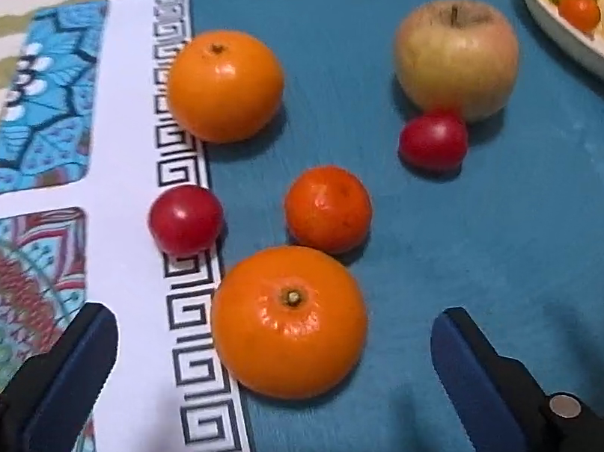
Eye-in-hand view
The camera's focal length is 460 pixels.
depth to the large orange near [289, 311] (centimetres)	14.9
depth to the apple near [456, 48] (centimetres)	20.8
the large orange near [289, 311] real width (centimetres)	5.5
